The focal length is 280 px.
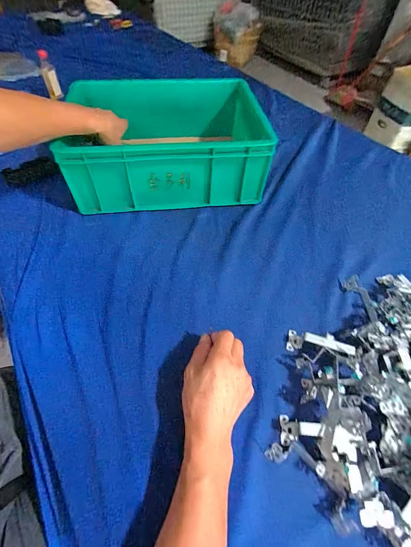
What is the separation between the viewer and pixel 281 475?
1.072 ft

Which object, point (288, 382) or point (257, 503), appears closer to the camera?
point (257, 503)

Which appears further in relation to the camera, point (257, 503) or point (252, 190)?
point (252, 190)

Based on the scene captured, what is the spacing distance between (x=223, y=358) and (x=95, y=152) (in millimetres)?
394

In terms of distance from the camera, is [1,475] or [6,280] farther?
[6,280]

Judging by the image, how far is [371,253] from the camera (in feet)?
1.786

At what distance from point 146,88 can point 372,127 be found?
6.114 ft

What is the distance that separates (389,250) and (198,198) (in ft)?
1.316

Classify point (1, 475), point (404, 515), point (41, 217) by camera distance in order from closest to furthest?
point (404, 515), point (1, 475), point (41, 217)

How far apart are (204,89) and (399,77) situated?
73.20 inches

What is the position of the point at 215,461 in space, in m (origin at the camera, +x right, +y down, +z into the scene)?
(0.010, 0.200, 0.293)

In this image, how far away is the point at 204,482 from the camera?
27.8 centimetres

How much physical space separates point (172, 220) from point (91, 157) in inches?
7.20

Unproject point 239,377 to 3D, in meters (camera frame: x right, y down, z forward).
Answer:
(0.041, 0.125, 0.332)

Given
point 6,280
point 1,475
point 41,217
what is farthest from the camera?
point 41,217

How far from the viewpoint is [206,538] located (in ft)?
0.838

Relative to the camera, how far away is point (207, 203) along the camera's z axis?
0.597 metres

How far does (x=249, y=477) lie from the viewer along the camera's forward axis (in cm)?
33.1

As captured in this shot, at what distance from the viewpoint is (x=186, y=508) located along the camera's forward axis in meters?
0.266

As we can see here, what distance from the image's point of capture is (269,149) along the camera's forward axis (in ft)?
1.684

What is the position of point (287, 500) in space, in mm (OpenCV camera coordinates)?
(94, 260, 317)

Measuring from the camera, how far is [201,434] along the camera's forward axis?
0.299 m

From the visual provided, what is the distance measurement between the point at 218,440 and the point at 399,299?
1.211ft
